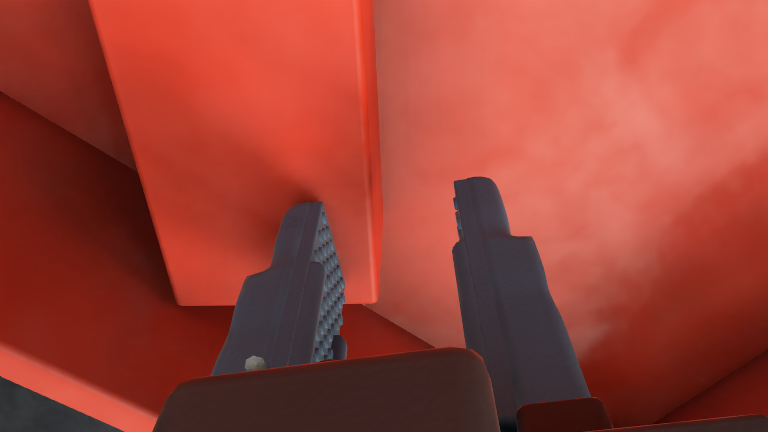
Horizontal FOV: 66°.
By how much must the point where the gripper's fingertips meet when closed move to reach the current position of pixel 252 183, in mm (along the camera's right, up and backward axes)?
(-37, 13, 7)

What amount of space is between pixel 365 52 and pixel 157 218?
0.233ft

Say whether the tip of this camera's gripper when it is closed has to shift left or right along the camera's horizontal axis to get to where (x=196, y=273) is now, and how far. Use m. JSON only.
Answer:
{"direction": "left", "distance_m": 0.056}

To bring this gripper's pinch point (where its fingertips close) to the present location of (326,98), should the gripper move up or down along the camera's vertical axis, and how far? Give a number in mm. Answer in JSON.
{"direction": "up", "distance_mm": 32}

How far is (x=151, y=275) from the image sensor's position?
7.02 inches

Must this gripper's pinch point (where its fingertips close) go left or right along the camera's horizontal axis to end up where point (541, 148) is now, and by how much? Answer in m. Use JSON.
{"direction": "right", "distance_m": 0.050}

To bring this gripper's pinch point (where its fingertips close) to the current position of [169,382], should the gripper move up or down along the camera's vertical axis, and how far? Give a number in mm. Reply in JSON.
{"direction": "down", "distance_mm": 39}

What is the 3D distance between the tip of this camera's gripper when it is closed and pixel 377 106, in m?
0.05

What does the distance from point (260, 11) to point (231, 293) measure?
81mm

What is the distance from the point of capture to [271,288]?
0.12 meters

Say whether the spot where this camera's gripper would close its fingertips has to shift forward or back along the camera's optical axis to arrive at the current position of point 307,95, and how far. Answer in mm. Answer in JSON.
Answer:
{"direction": "back", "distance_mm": 20}

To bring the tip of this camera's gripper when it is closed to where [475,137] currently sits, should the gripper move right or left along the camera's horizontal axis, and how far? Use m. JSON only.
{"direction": "right", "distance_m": 0.027}

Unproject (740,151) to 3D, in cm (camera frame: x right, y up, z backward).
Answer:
(11.9, 2.1, -19.7)

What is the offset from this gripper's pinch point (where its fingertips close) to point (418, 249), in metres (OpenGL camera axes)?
(0.010, -0.008, -0.063)

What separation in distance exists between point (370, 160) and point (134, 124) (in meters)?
0.06

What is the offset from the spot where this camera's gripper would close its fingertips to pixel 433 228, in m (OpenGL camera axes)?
(0.015, 0.000, -0.058)

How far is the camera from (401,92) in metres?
0.19

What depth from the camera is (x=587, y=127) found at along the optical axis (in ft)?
0.64

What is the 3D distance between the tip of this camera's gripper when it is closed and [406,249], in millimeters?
64

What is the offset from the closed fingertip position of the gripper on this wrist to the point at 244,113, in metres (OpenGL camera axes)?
(-0.037, 0.029, 0.017)
